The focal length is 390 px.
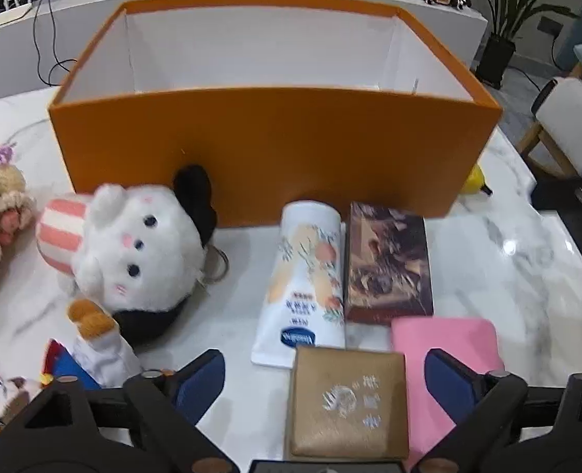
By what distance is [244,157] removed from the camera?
240mm

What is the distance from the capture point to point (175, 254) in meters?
0.216

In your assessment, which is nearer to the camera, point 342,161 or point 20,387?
point 20,387

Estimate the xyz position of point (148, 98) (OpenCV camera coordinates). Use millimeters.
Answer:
(-78, -75, 193)

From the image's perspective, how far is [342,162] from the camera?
0.844 ft

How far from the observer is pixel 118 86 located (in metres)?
0.314

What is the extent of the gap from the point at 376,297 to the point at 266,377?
82 millimetres

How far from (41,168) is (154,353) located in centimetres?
22.1

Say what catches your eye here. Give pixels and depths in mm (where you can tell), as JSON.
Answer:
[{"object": "white plush toy", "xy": [140, 248], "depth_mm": 206}, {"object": "orange box", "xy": [274, 150], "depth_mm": 240}, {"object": "dark printed box", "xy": [388, 264], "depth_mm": 250}, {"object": "lotion tube", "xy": [308, 280], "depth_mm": 244}, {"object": "tan case", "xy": [347, 404]}]

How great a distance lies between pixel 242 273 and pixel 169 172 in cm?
8.2

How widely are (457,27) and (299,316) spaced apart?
1373mm

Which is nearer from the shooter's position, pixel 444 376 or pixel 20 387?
pixel 444 376

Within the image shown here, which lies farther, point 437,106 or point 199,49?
point 199,49

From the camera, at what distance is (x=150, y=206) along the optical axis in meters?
0.216

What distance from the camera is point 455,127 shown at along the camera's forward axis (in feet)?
0.802

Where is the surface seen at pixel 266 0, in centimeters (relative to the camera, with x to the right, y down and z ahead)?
(-2.8, -23.1, 33.0)

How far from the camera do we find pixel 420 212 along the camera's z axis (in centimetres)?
31.2

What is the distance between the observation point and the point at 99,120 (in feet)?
0.640
